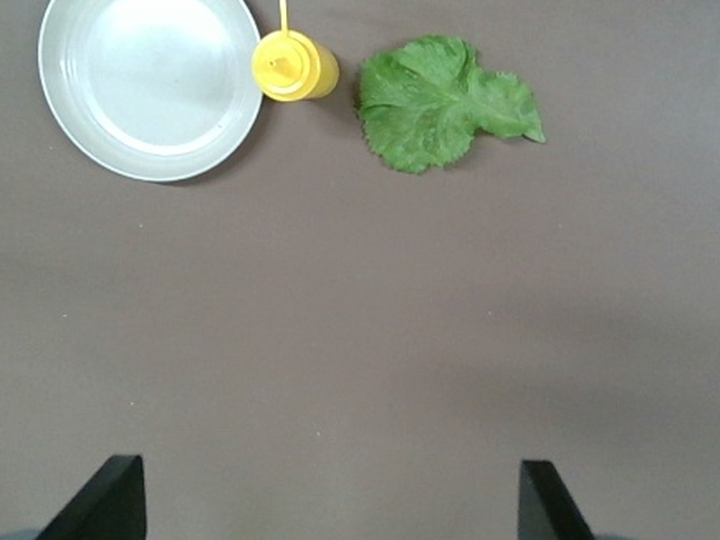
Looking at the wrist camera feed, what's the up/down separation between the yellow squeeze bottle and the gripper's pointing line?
up by 5.8 inches

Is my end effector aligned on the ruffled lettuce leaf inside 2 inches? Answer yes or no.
no

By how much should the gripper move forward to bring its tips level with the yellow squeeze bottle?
roughly 11.1 inches

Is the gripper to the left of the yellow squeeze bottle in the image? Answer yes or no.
no

